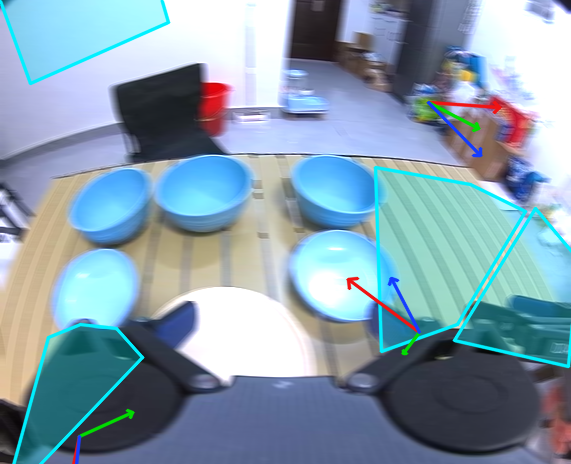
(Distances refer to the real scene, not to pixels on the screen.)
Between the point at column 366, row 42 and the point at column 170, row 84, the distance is 3.60 m.
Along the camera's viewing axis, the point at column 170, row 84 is 0.79 m out.
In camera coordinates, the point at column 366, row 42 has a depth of 3.03 m.
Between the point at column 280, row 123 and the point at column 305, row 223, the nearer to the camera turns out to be the point at column 305, row 223.
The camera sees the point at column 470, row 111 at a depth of 1.48 m.
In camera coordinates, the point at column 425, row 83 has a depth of 2.08 m.
